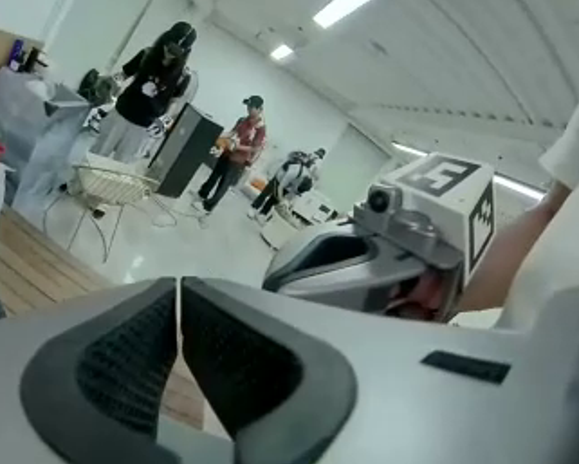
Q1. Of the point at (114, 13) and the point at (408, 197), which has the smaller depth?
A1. the point at (408, 197)

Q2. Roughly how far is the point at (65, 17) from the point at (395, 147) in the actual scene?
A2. 5.66 m

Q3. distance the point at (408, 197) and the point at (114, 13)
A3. 3.14 m

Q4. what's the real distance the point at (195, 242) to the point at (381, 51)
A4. 3.08 m

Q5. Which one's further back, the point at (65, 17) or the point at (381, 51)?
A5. the point at (381, 51)

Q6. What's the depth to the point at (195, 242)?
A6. 2.63 m

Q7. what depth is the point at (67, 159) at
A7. 1.44 m

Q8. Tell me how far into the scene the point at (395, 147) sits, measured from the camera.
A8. 5.40 m

